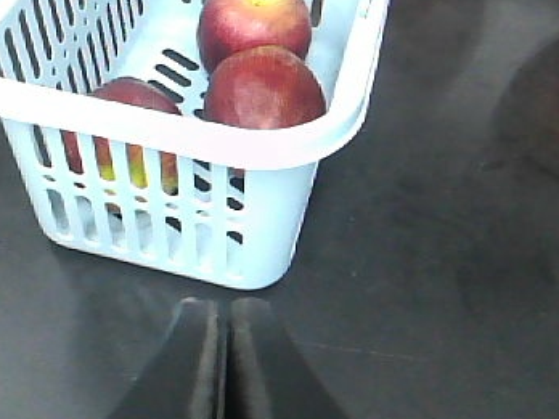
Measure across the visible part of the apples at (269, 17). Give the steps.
True size ≈ 7.5 cm
Endpoints: (197, 28), (309, 12)
Size in the image = √((309 − 197)² + (28 − 12)²) = 113 px
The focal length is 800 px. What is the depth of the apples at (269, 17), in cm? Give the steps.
Depth = focal length × true size / size in the image = 800 × 7.5 / 113 = 53.1 cm
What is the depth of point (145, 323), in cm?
43.7
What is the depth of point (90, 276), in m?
0.46
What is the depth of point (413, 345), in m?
0.43
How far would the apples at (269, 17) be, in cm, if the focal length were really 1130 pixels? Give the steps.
Depth = focal length × true size / size in the image = 1130 × 7.5 / 113 = 75.0 cm
